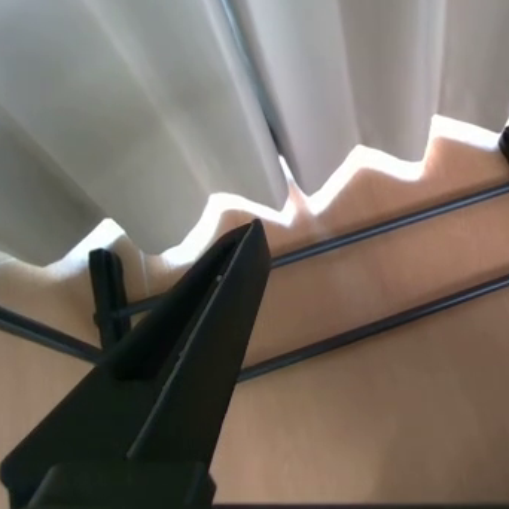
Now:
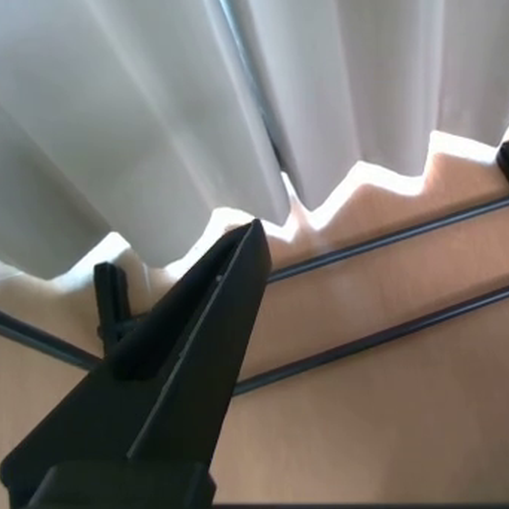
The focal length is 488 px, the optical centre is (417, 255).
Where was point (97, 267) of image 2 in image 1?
[92, 253]
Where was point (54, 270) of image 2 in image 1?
[48, 257]
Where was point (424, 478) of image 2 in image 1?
[424, 467]
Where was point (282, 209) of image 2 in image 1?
[279, 193]
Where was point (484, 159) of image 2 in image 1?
[486, 144]
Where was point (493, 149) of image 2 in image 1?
[495, 134]
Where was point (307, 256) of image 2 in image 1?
[306, 243]
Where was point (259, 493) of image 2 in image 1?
[259, 481]
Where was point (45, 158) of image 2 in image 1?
[35, 144]
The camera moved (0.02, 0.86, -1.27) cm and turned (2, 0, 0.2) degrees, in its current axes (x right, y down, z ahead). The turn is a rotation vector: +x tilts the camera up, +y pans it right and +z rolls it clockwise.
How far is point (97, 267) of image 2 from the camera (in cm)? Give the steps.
In image 1: (92, 253)
Lens distortion: small
With the camera's turn undone = (92, 253) rotated by (-2, 0, -0.2) degrees = (92, 271)
Parallax in x = 92 - 97 = -5 px, too small to triangulate
Estimated depth ≈ 82.2 cm
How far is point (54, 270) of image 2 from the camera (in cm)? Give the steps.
In image 1: (48, 257)
Lens distortion: too large to triangulate
Estimated depth ≈ 81.3 cm
